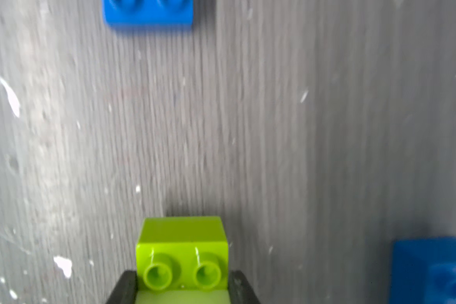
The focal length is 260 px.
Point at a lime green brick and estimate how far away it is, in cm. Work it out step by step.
Location: (183, 246)
Endpoints: (136, 254), (227, 253)
Apparent size = √((227 - 136)² + (254 - 253)²) = 91 px
Actual size ≈ 3.1 cm
Distance from the camera = focal length · actual size / apparent size = 260 · 3.1 / 91 = 8.9 cm
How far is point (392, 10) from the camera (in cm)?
11.0
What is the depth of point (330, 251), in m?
0.124
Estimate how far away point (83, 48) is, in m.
0.110
